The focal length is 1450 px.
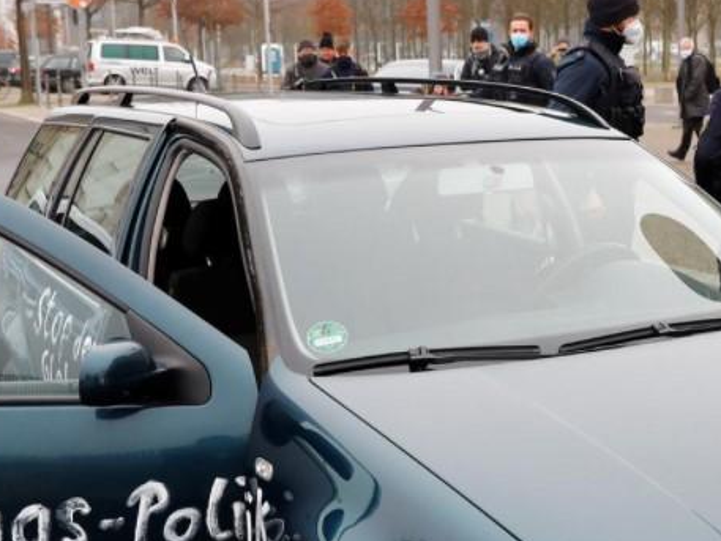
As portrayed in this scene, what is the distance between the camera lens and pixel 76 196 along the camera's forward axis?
4.99m

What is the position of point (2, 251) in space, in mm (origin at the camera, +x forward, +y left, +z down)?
(3652, 835, -40)

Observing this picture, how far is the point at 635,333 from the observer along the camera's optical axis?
3.56 meters

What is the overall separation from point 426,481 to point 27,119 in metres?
42.4

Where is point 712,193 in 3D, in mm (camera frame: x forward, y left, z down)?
(7064, -1740, -391)

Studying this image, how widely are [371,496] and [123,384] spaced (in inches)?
27.8

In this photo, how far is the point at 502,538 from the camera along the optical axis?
2.60 m

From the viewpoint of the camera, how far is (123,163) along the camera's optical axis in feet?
15.4

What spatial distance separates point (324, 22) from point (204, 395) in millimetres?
72401

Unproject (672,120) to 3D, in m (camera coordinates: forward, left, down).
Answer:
(34.93, -7.60, -3.69)

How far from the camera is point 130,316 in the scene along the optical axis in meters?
3.56

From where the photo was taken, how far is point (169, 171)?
14.4ft

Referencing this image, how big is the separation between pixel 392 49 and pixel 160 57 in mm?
20911

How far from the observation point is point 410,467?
2852 mm

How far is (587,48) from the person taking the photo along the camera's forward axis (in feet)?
27.7

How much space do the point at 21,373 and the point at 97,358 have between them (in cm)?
33

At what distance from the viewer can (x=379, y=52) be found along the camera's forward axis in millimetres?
63613
